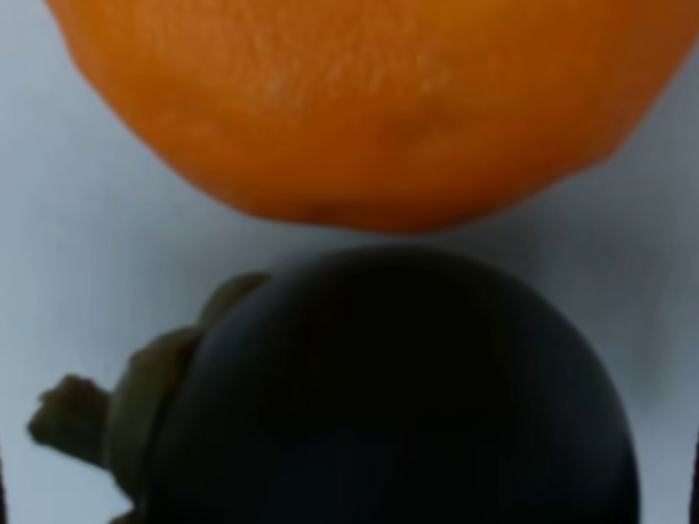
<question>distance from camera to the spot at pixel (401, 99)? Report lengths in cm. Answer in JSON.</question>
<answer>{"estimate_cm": 8.9}</answer>
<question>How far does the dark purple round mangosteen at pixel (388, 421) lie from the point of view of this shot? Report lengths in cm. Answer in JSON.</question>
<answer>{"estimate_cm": 9.5}</answer>
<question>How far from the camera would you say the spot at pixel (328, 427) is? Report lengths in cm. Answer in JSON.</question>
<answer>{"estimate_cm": 9.6}</answer>
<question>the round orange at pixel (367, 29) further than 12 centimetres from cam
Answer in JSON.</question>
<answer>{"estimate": false}</answer>
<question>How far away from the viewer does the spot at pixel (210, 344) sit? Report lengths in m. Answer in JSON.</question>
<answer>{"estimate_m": 0.111}</answer>
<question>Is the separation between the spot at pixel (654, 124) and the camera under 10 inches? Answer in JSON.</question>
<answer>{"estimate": true}</answer>
